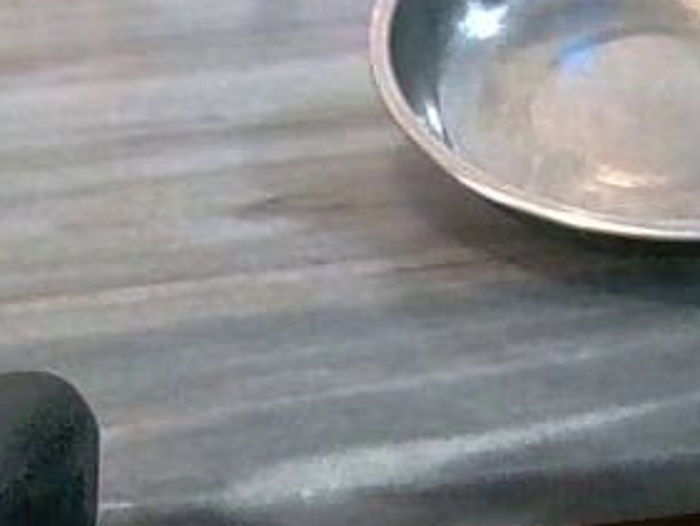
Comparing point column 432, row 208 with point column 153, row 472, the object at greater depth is point column 432, row 208.
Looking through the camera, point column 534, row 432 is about 188 mm away.
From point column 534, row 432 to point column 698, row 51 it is 162 mm.
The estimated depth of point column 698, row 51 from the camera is 303 mm.
